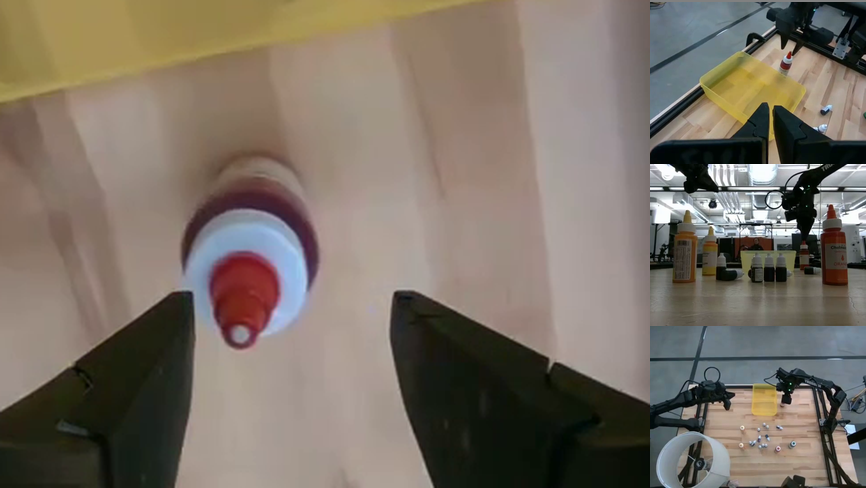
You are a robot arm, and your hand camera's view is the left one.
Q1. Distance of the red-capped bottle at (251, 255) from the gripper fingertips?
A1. 0.020 metres.

